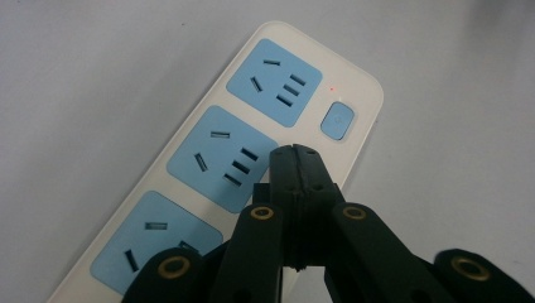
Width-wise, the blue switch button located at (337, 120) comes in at 11mm.
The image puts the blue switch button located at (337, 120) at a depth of 121mm.
